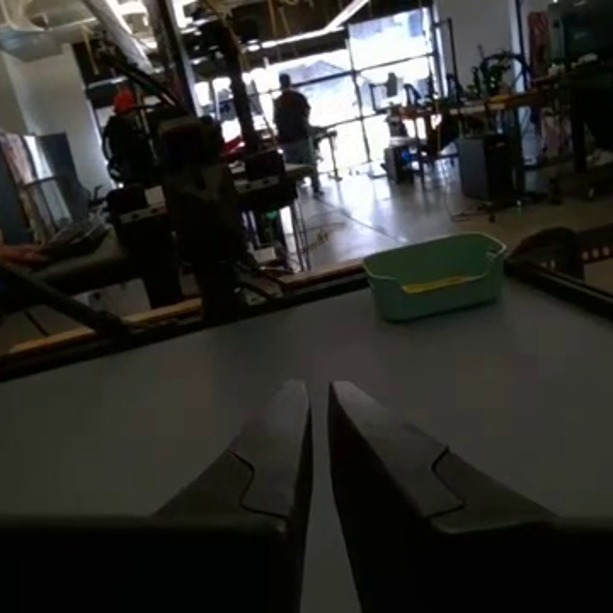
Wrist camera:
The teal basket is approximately 15.0 centimeters in width.
